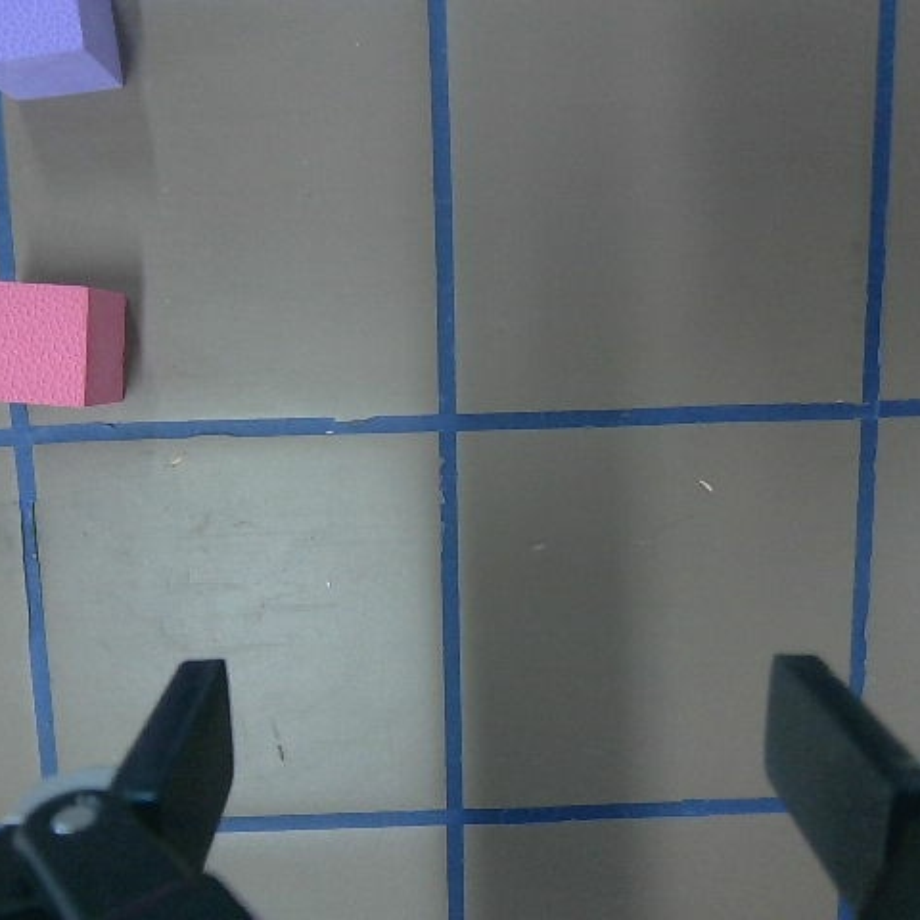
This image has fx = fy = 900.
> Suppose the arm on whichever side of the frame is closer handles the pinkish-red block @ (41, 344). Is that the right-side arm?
No.
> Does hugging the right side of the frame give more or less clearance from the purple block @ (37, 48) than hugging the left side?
More.
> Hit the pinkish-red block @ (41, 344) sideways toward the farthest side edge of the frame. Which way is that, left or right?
Right.
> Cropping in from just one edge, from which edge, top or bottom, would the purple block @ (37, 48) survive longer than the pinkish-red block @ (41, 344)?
Bottom.
